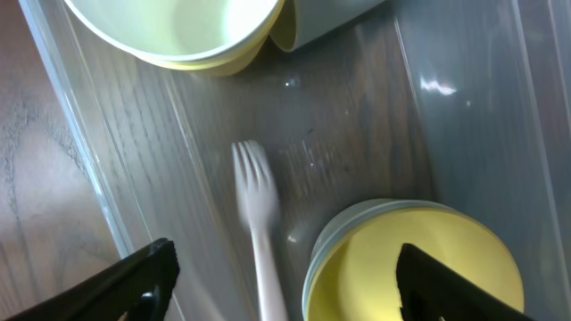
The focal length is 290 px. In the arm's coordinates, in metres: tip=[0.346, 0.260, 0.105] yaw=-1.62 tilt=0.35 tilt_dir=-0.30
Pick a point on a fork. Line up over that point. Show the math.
Fork: pixel (256, 192)
Going straight down, the gripper lands at: (269, 193)
Gap right in the picture ~ -0.009 m
Gap up in the picture ~ 0.001 m
Picture right, in the arm's axes = (cos(yaw), sin(yaw)) = (cos(-1.62), sin(-1.62)) = (-0.049, -0.999)
Picture up, in the arm's axes = (-sin(yaw), cos(yaw)) = (0.999, -0.049)
Move = gap right * picture right + gap up * picture up = -0.009 * (-0.049, -0.999) + 0.001 * (0.999, -0.049) = (0.001, 0.009) m
Target = tip + move = (0.346, 0.260) + (0.001, 0.009) = (0.347, 0.269) m
Length of the move = sqrt(0.001**2 + 0.009**2) = 0.009 m
Lined up to begin with (within 0.02 m)? 0.009 < 0.02, so yes
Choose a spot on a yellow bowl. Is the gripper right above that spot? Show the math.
Yellow bowl: pixel (350, 286)
Going straight down, the gripper lands at: (269, 193)
Gap right in the picture ~ 0.058 m
Gap up in the picture ~ -0.066 m
Picture right, in the arm's axes = (cos(yaw), sin(yaw)) = (cos(-1.62), sin(-1.62)) = (-0.049, -0.999)
Picture up, in the arm's axes = (-sin(yaw), cos(yaw)) = (0.999, -0.049)
Move = gap right * picture right + gap up * picture up = 0.058 * (-0.049, -0.999) + (-0.066) * (0.999, -0.049) = (-0.069, -0.055) m
Target = tip + move = (0.346, 0.260) + (-0.069, -0.055) = (0.277, 0.205) m
Length of the move = sqrt((-0.069)**2 + (-0.055)**2) = 0.088 m
Lined up (within 0.02 m)? 0.088 >= 0.02, so no
